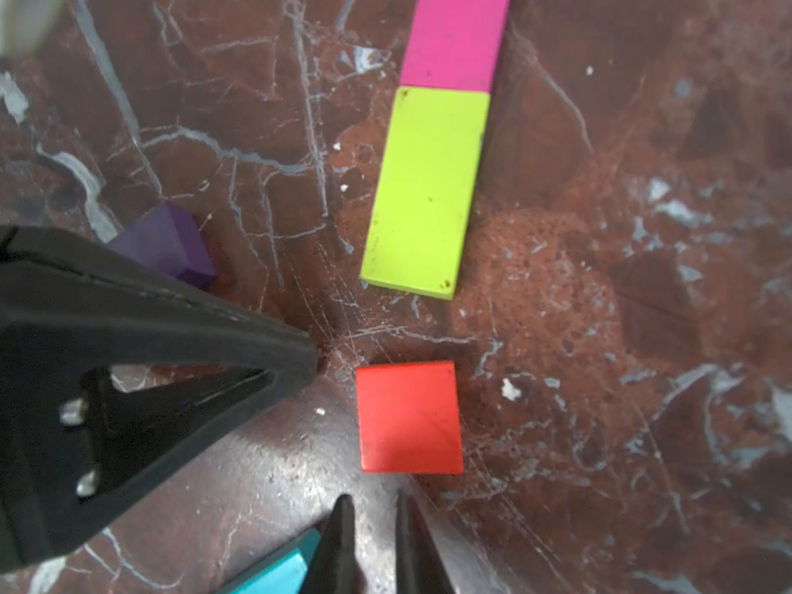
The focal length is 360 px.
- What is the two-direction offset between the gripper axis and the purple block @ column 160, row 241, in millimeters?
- It's 79 mm to the left and 46 mm up.
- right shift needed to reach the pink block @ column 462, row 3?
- yep
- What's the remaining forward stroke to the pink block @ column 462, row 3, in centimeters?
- About 8.0 cm, forward only.
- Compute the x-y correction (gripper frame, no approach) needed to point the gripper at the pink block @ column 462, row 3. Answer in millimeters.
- The sideways and vertical offset from the gripper's axis to the pink block @ column 462, row 3 is 27 mm to the right and 115 mm up.
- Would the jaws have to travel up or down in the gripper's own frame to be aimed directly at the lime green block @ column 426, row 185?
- You'd move up.
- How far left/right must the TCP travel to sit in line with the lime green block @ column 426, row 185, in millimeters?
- It comes to 15 mm to the right.
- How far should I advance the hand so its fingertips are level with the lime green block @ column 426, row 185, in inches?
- 2.1 in more.
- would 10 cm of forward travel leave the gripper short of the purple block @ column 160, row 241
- nope
